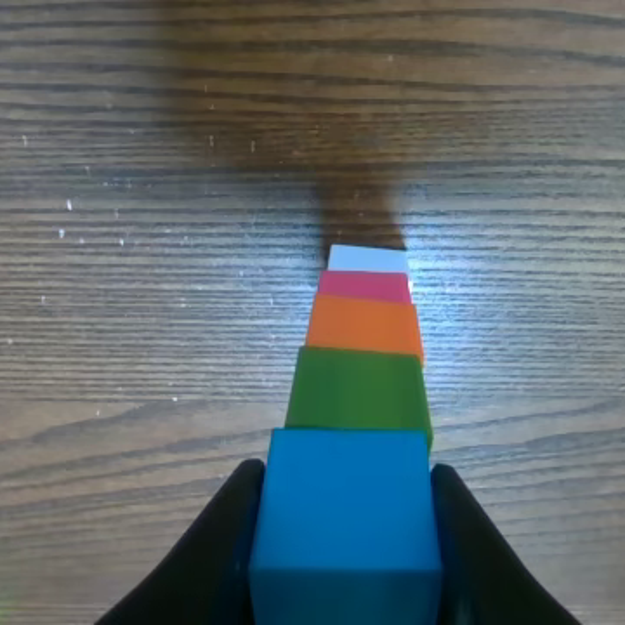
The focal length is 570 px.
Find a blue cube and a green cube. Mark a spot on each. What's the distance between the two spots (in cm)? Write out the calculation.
Blue cube: pixel (346, 552), depth ~ 7.3 cm
Green cube: pixel (356, 391), depth ~ 10.5 cm
Gap in the image plane ~ 1.7 cm
Depth gap = 10.5 - 7.3 = 3.2 cm
Total distance = sqrt(gap in the image plane**2 + depth gap**2) = sqrt(1.7**2 + 3.2**2) = 3.6 cm
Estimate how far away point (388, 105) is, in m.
0.171
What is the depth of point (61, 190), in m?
0.185
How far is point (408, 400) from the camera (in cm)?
10.3
